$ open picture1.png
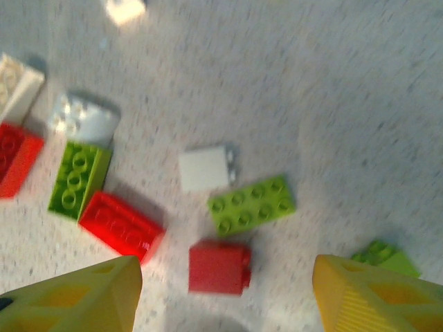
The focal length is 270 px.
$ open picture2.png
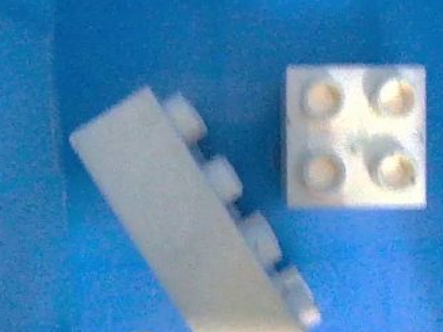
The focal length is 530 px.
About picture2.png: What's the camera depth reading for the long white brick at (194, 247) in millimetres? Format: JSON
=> {"answer_mm": 105}
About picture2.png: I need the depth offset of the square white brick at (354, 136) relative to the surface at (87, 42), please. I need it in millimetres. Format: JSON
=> {"answer_mm": -22}
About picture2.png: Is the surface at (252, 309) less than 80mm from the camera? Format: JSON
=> {"answer": false}
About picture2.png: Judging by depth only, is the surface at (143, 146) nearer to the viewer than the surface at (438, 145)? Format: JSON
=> {"answer": true}
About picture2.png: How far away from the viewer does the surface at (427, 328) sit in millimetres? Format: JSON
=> {"answer_mm": 133}
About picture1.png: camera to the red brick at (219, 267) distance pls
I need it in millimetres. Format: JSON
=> {"answer_mm": 189}
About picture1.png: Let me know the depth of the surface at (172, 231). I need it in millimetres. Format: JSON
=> {"answer_mm": 229}
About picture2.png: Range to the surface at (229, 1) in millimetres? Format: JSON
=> {"answer_mm": 131}
